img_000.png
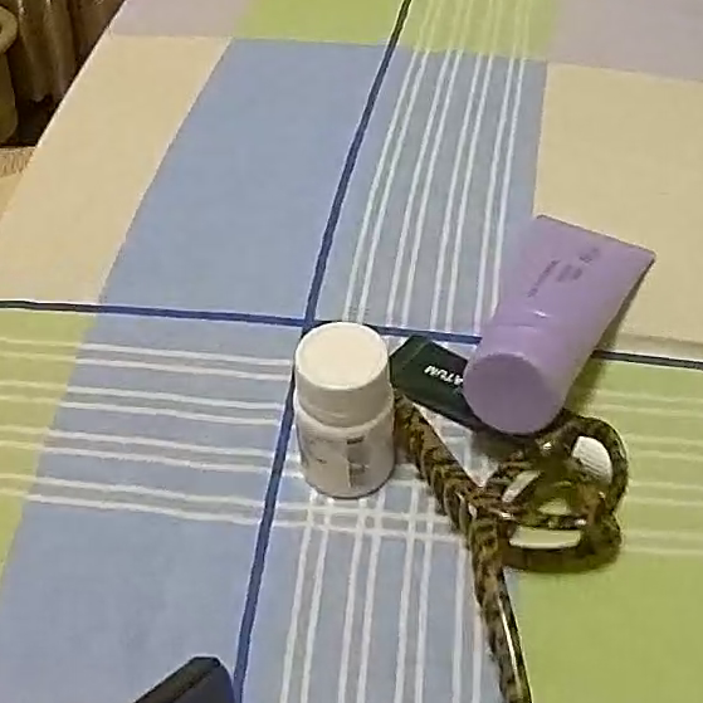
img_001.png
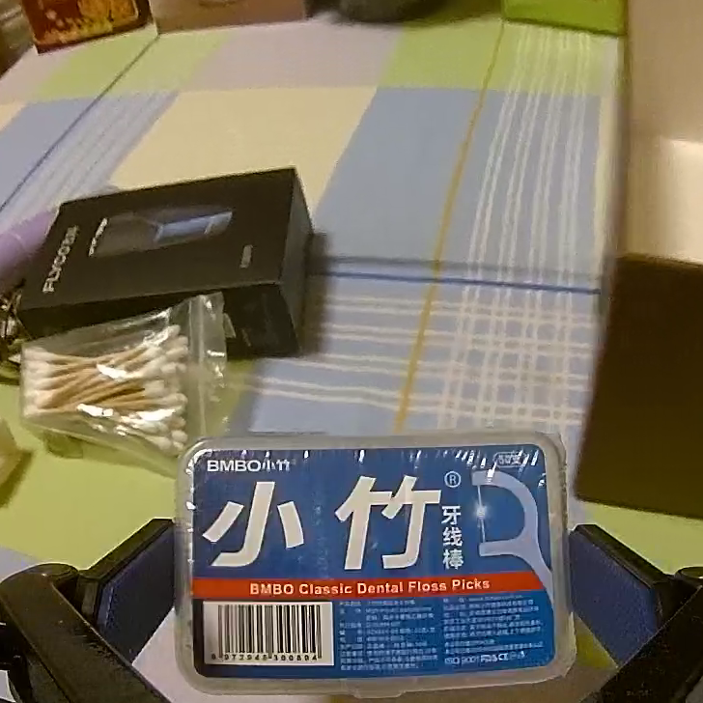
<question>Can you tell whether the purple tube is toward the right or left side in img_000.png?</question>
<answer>right</answer>
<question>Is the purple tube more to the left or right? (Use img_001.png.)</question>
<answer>left</answer>
